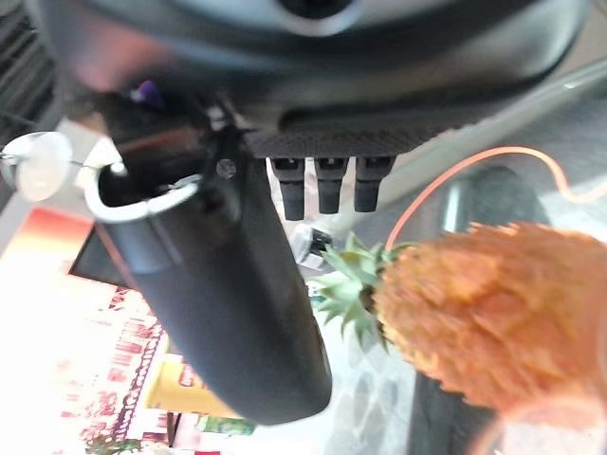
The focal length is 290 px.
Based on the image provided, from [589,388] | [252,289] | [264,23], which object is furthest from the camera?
[589,388]

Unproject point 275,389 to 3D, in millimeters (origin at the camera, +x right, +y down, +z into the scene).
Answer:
(-8, 47, 87)

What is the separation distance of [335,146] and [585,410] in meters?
0.150

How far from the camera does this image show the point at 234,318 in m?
0.069

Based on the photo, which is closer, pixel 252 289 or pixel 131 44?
pixel 131 44

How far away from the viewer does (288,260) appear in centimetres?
8.1

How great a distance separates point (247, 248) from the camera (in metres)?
0.064

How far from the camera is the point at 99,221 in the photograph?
53 mm

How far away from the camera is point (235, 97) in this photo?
0.167ft

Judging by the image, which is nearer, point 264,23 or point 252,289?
point 264,23

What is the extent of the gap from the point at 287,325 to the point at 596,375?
0.125 m

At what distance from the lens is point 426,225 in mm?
327

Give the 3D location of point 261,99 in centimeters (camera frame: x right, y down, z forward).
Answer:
(-0.7, -2.4, 5.1)

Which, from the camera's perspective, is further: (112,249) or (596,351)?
(596,351)

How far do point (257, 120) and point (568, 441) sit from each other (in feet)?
0.776

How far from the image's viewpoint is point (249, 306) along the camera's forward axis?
0.070m

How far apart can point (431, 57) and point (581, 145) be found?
0.245m

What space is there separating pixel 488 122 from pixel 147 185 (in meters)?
0.341

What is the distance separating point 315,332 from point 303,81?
7.7 centimetres

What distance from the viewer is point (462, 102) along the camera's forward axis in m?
0.051

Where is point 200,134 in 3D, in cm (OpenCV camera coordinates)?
(-1.9, -1.9, 5.4)

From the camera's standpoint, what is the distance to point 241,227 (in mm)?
61

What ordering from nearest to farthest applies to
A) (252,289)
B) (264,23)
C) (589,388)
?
(264,23), (252,289), (589,388)
